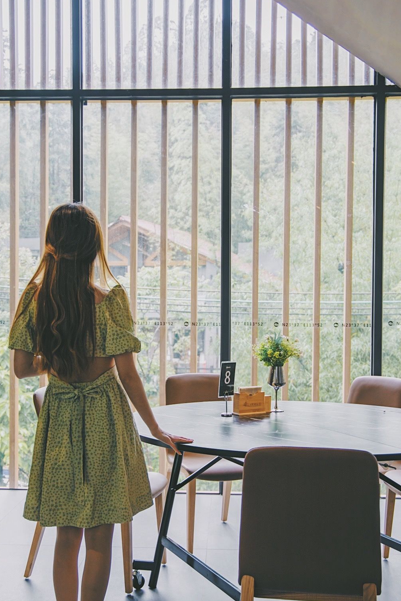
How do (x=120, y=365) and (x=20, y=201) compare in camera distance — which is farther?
(x=20, y=201)

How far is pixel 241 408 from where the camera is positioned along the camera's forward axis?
10.1 ft

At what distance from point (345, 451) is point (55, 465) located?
1.02m

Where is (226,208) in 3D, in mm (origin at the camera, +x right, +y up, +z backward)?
(192, 672, -4536)

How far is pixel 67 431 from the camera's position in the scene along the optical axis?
217 centimetres

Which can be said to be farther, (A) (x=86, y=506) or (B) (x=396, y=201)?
(B) (x=396, y=201)

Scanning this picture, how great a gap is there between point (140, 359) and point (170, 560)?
1609 millimetres

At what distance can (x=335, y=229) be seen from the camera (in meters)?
4.52

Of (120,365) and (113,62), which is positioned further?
(113,62)

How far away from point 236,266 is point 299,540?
114 inches

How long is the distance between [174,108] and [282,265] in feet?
4.57

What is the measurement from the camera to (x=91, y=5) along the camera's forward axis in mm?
4575

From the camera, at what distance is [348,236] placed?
4504 mm

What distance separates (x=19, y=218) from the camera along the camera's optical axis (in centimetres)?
461

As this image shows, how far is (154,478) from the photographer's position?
9.99ft

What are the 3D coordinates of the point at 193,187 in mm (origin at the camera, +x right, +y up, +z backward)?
(-52, 828, -4564)

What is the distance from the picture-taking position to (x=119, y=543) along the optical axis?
3.46m

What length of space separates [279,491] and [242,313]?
2.77 metres

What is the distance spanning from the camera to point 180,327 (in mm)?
4563

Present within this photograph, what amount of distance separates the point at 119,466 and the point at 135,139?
9.77ft

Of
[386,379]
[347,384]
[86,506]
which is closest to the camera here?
[86,506]

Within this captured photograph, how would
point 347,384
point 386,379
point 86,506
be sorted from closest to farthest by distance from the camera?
1. point 86,506
2. point 386,379
3. point 347,384

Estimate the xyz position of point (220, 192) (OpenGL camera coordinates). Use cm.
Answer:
(14, 79, -456)
